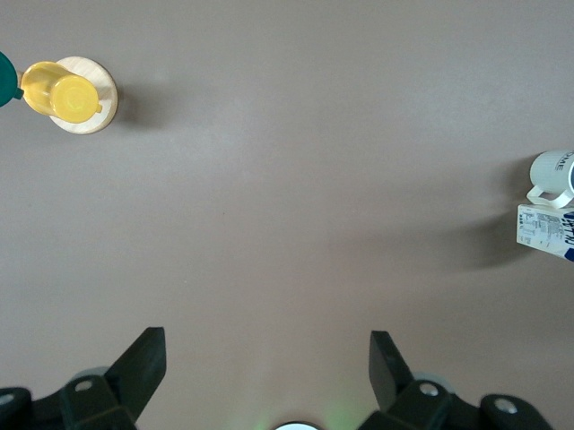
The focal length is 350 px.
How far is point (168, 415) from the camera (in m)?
0.722
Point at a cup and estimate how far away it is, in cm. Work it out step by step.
Position in the image: (58, 93)
Endpoints: (49, 115), (72, 73)
Apparent size = sqrt((72 - 49)^2 + (115 - 73)^2) = 48 px
Physical size ≈ 6.9 cm
Distance from the camera = focal length * physical size / apparent size = 350 * 6.9 / 48 = 50.3 cm
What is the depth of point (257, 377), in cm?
70.2
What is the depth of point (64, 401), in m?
0.098
